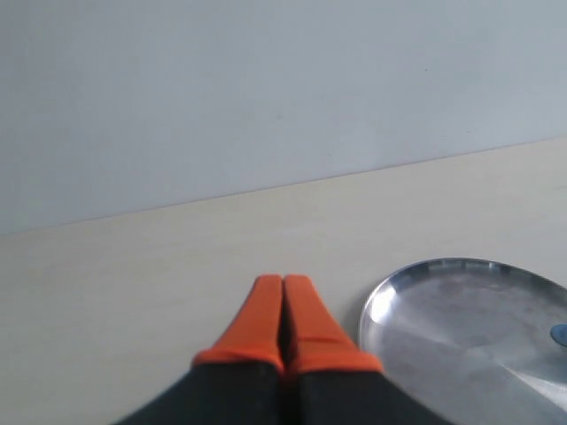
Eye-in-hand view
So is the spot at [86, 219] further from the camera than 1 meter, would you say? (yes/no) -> no
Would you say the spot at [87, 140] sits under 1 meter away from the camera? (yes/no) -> yes
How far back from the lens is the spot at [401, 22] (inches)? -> I'd estimate 24.4 inches.
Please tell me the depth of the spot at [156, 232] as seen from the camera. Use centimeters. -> 64.4 centimeters, roughly.
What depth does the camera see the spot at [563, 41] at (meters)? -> Looks like 0.693 meters.
